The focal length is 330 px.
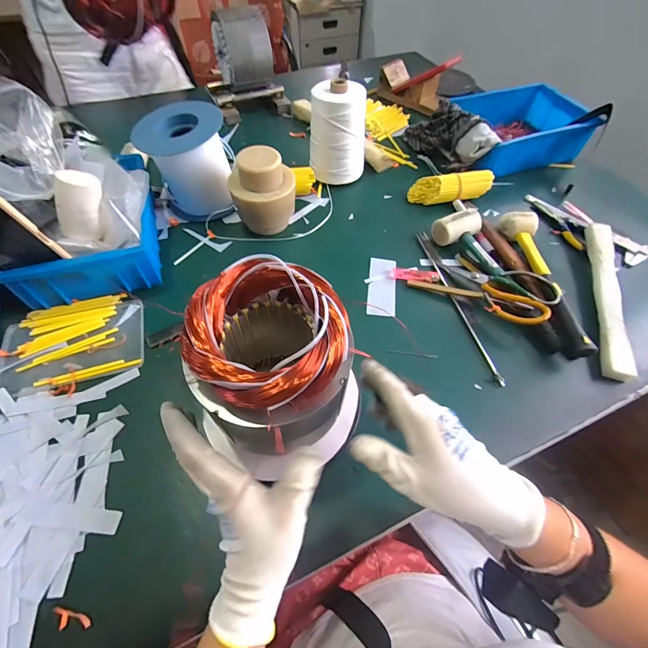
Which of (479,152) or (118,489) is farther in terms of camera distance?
(479,152)

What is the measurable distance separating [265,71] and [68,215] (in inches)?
24.72

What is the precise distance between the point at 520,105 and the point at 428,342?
75.9 centimetres

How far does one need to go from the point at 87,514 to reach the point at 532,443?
1.714 feet

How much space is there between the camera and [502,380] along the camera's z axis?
45.7 centimetres

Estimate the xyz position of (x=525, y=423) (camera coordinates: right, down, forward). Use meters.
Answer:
(0.263, 0.130, 0.433)

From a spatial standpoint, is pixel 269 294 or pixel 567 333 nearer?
pixel 269 294

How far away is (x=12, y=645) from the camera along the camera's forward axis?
0.982ft

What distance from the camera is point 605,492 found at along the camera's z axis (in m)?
1.000

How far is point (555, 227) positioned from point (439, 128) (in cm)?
32.7

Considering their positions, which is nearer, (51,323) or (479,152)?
(51,323)

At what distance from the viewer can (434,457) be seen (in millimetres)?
250

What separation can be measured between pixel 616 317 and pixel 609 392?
0.373ft

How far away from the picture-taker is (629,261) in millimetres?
607

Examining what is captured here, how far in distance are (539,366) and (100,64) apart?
4.121ft

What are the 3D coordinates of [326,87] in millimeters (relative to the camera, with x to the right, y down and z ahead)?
(5, -430, 604)

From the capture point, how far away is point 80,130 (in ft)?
2.691

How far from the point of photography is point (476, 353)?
48.3cm

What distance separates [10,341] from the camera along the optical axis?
0.473m

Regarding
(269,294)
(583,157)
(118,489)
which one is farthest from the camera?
(583,157)

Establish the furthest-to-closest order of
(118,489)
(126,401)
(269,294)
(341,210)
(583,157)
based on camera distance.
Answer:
(583,157), (341,210), (126,401), (118,489), (269,294)

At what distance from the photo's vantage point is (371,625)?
1.174 feet

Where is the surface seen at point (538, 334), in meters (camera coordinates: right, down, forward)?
(0.324, 0.016, 0.502)
